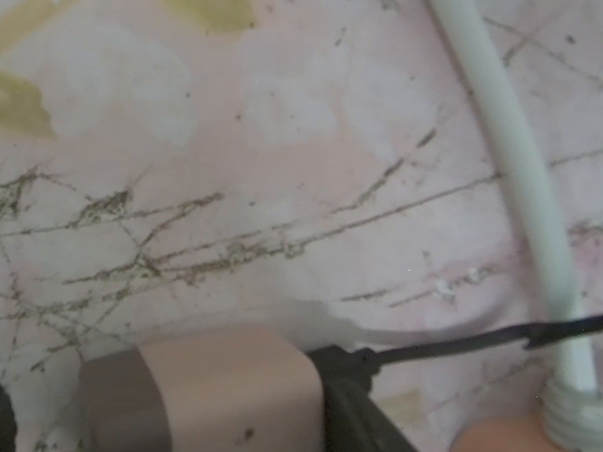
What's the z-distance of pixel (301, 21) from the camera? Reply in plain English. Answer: About 11cm.
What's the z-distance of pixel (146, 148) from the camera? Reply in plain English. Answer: About 10cm.
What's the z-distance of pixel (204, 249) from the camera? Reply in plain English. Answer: About 11cm.
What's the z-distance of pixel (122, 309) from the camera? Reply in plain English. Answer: About 11cm.
